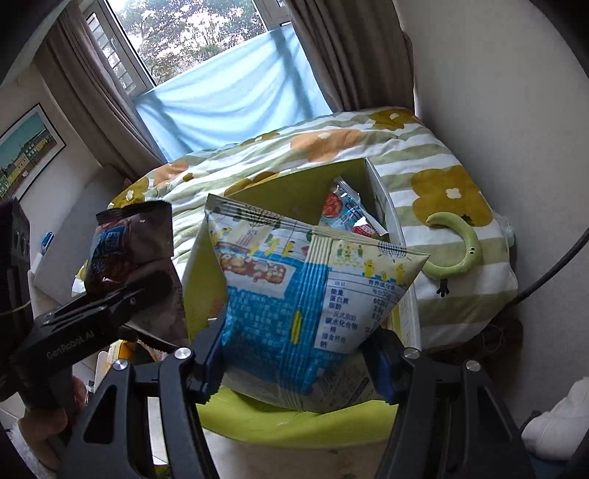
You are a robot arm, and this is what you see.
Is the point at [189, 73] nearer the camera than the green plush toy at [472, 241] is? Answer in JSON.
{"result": false}
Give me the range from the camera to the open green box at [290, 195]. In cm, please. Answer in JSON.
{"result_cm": 32.8}
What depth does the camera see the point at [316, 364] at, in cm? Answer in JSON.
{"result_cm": 7.7}
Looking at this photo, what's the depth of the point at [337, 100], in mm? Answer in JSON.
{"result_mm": 1076}
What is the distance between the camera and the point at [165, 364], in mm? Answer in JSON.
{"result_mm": 63}
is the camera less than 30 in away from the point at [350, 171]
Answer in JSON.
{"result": true}
